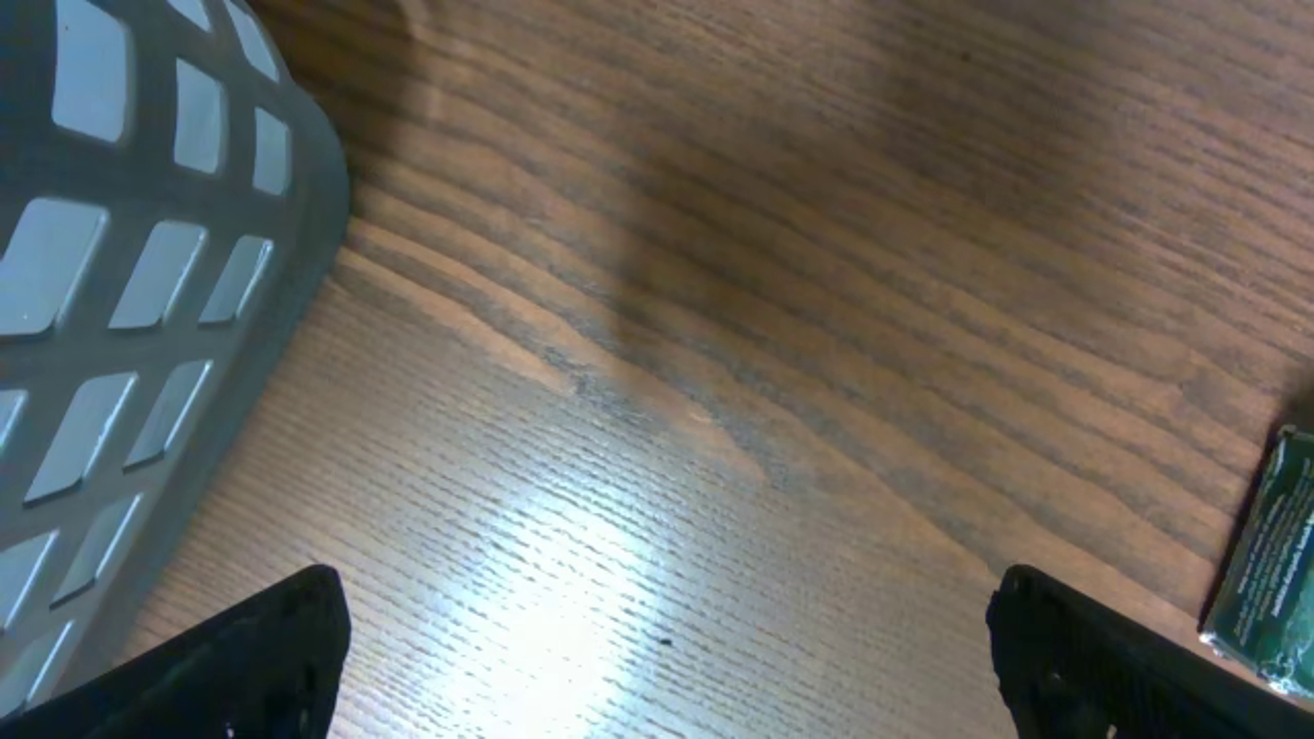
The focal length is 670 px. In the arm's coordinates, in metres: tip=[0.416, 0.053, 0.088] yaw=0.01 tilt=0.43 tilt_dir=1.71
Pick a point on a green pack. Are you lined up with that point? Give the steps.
Green pack: pixel (1271, 565)
Going straight down, the gripper lands at: (681, 477)
Error right in the image: about 0.155 m
Error up in the image: about -0.019 m
Image right, in the arm's axes = (cos(yaw), sin(yaw)) = (cos(0.01), sin(0.01)) = (1.000, 0.010)
Image up, in the arm's axes = (-sin(yaw), cos(yaw)) = (-0.010, 1.000)
Move = error right * image right + error up * image up = 0.155 * (1.000, 0.010) + (-0.019) * (-0.010, 1.000) = (0.155, -0.017) m
Target = tip + move = (0.416, 0.053) + (0.155, -0.017) = (0.571, 0.036) m
Length of the move = sqrt(0.155^2 + (-0.017)^2) = 0.156 m
Lined up (within 0.02 m)? 0.156 >= 0.02, so no
